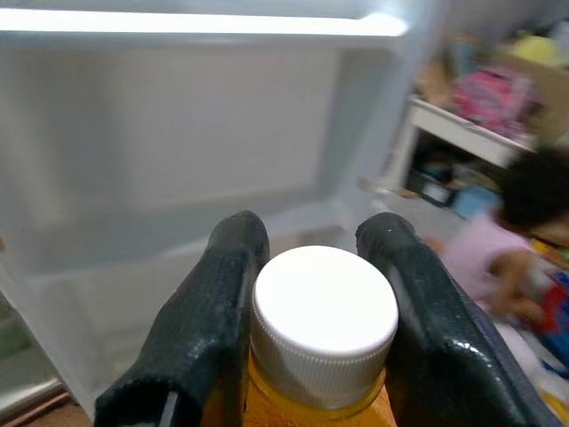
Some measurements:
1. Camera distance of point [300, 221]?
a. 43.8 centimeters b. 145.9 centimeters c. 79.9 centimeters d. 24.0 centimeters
a
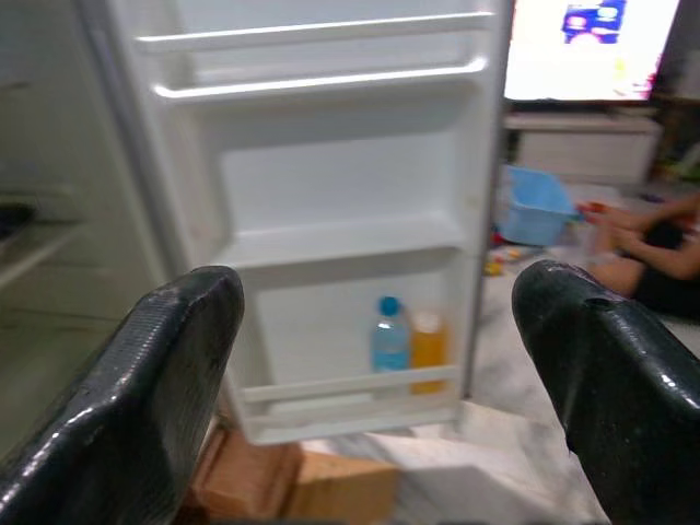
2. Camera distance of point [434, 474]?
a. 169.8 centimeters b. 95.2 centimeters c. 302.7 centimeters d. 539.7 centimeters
b
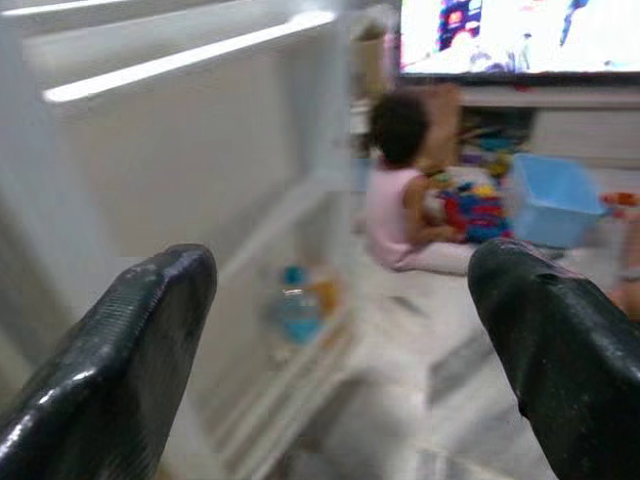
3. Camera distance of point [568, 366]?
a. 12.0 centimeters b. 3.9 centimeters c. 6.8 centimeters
c
